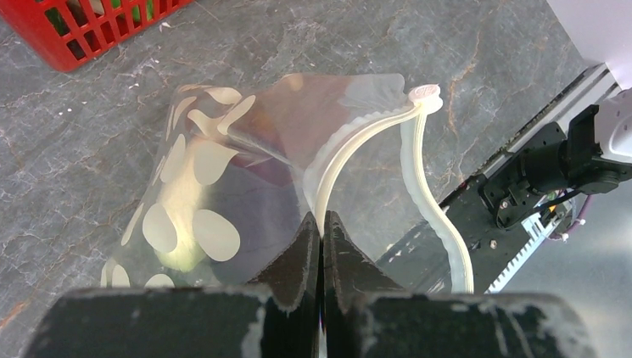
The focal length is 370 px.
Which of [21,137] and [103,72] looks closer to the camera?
[21,137]

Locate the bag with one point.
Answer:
(208, 181)

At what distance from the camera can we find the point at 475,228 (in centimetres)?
46.0

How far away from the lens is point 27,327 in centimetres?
29.3

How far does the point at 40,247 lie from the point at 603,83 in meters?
0.826

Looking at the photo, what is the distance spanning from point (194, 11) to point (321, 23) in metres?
0.146

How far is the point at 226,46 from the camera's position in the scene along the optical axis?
393mm

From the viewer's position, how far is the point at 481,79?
0.517m

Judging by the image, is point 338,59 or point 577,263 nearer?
point 338,59

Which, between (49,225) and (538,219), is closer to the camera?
(49,225)

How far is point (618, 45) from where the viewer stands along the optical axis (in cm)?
60.1

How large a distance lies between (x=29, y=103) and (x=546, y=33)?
28.04 inches

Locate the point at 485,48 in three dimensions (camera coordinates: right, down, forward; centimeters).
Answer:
(25.3, -19.4, 53.3)

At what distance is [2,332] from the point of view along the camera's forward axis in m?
0.288

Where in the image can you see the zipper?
[354,146]

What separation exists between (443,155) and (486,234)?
0.378 ft

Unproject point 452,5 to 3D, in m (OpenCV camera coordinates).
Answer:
(0.200, -0.254, 0.525)

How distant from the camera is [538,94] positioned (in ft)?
1.822

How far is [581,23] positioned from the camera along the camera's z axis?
2.026ft
